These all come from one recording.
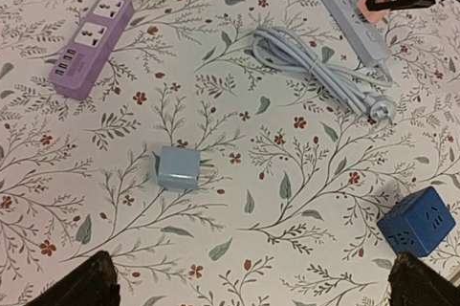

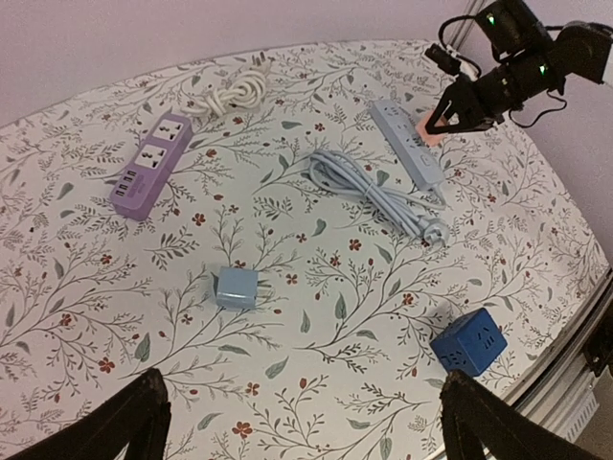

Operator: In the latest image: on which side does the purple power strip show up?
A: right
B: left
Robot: B
